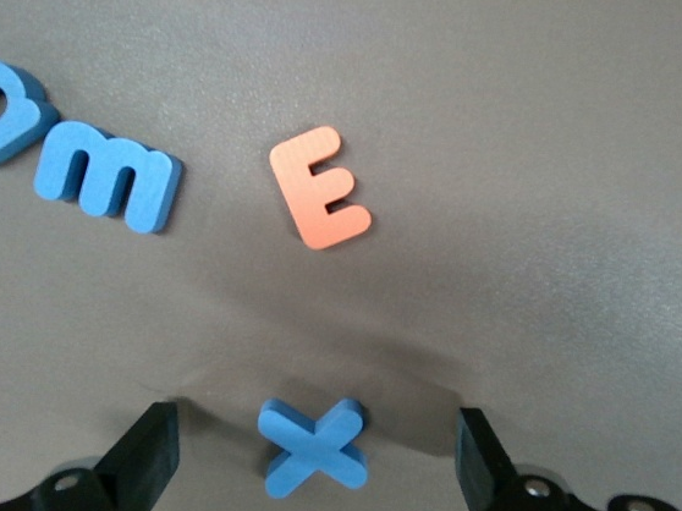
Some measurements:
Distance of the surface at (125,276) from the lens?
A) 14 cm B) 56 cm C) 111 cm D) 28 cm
A) 14 cm
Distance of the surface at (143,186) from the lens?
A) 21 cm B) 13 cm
B) 13 cm
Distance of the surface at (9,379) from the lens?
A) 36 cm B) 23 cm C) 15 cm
C) 15 cm
